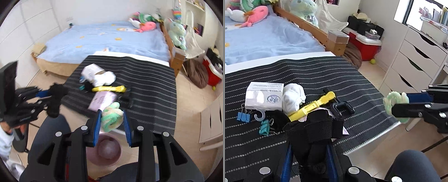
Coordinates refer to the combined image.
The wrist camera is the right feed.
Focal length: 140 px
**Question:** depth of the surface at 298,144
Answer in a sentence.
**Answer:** From the lens, the surface at 298,144 is about 0.094 meters away.

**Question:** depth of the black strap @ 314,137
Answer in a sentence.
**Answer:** From the lens, the black strap @ 314,137 is about 0.096 meters away.

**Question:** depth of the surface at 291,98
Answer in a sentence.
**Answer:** From the lens, the surface at 291,98 is about 0.227 meters away.

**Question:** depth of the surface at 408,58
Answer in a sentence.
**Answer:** From the lens, the surface at 408,58 is about 0.907 meters away.

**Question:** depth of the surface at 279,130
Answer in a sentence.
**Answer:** From the lens, the surface at 279,130 is about 0.214 meters away.

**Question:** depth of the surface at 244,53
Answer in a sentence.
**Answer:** From the lens, the surface at 244,53 is about 0.475 meters away.

